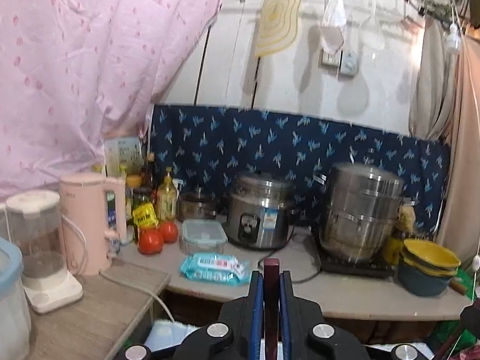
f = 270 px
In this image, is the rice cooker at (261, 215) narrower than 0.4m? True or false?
True.
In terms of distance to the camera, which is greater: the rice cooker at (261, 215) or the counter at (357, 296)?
I'd go with the rice cooker.
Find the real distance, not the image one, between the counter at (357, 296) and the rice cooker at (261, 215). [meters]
0.418m or so.
